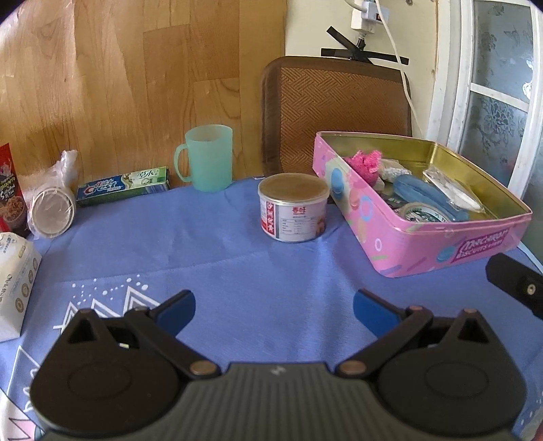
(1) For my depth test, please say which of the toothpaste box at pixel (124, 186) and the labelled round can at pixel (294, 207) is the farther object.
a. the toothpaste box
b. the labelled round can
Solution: a
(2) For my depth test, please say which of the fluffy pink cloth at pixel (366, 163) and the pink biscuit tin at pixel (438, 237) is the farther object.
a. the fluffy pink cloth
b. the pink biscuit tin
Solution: a
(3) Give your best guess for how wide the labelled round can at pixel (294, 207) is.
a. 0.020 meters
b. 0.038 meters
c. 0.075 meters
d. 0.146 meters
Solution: c
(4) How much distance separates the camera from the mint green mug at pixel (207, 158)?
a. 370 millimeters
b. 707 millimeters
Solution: a
